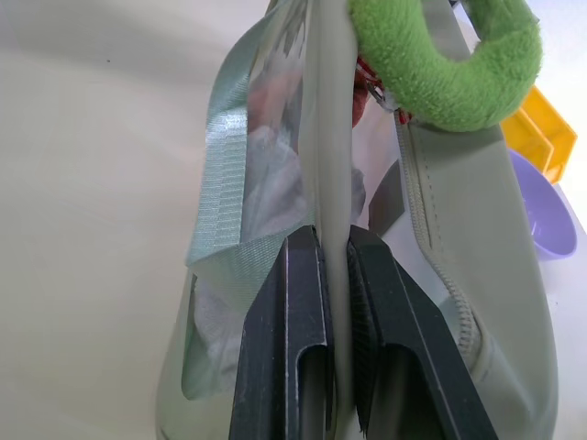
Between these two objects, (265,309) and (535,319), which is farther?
(535,319)

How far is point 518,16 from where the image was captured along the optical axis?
10.3 centimetres

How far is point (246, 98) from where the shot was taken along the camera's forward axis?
0.18 metres

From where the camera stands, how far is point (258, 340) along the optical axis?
0.196 ft

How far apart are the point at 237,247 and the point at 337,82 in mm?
60

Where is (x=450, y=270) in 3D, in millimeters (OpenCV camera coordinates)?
(46, 15, 103)

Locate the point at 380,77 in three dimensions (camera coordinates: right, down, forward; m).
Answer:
(0.026, -0.041, 0.104)

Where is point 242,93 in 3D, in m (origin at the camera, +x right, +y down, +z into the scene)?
(-0.024, -0.065, 0.184)

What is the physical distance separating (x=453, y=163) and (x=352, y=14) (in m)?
0.06

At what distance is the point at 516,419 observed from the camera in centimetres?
7.9

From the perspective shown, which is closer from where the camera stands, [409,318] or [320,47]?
[409,318]

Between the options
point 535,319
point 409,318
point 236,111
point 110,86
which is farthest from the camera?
point 110,86

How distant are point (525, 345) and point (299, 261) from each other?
6.5cm

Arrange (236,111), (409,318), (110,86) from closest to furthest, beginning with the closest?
1. (409,318)
2. (236,111)
3. (110,86)

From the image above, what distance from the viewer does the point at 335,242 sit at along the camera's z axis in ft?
0.25

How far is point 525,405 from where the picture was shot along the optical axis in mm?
81

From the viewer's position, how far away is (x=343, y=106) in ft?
0.30

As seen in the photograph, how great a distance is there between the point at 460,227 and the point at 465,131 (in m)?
0.03

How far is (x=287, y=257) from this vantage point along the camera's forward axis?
0.07 metres

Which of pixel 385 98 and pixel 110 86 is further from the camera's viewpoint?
pixel 110 86

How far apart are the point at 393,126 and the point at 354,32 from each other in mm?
47

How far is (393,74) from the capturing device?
0.10m

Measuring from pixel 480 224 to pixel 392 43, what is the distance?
5.9cm
